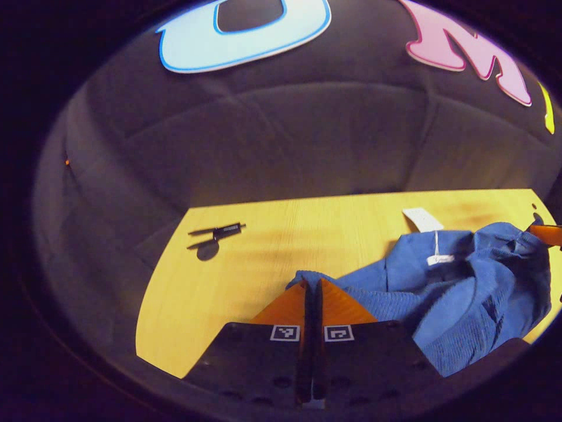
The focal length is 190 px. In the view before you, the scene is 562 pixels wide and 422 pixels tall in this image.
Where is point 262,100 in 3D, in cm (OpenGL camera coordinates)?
(-3.4, 17.8, -22.5)

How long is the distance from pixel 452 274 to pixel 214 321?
40.3cm

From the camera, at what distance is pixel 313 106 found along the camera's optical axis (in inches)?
8.83

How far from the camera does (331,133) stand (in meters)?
0.257

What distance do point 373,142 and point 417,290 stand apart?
269 millimetres

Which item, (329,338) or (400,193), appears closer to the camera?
(329,338)

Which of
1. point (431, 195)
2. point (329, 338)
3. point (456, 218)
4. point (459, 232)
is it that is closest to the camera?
point (329, 338)

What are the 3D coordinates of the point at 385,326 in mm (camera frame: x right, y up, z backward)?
(47, -64, -63)

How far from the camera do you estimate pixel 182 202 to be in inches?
17.20

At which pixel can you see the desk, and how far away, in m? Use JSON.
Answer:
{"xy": [301, 235], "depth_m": 0.346}

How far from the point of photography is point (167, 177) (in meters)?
0.365

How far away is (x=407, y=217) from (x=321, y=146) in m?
0.233

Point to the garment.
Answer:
(452, 293)

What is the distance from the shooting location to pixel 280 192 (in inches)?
14.85

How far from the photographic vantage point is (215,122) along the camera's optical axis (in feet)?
0.849

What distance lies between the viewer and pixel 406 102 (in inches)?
7.24

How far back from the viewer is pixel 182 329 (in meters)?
0.243

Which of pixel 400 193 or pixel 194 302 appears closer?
pixel 194 302

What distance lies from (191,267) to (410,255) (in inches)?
16.23
